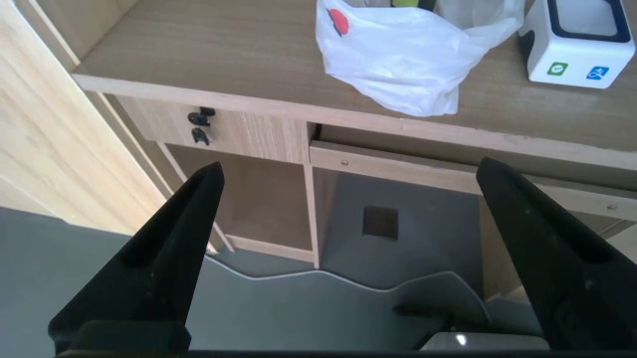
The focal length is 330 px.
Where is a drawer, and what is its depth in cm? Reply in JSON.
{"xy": [266, 137], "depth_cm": 50.1}
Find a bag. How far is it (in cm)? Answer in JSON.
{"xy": [403, 51], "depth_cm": 32.7}
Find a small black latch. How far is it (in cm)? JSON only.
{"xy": [197, 118], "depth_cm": 46.4}
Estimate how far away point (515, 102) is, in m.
0.408
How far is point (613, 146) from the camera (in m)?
0.370
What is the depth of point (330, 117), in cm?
41.4
